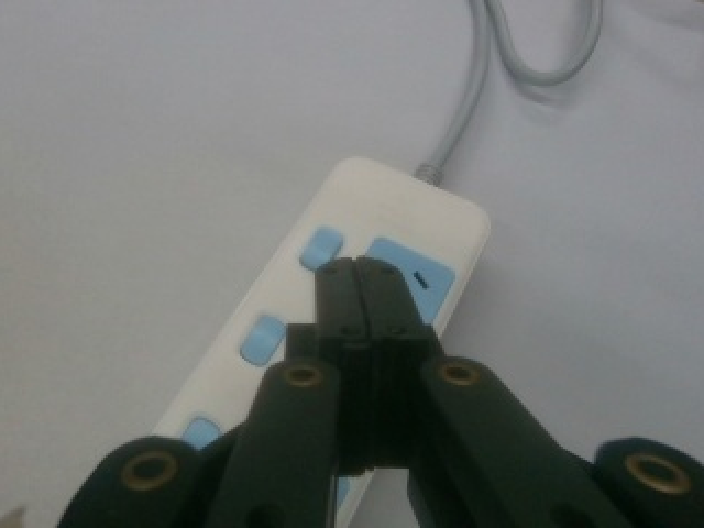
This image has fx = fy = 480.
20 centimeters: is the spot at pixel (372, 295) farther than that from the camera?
no
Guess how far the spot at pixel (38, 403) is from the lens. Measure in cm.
18.4 centimeters
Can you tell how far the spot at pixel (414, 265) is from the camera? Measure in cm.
18.5 centimeters
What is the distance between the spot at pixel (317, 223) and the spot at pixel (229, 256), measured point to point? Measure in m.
0.051 meters
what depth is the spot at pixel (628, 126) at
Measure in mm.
259 millimeters
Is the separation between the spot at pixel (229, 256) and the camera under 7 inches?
no
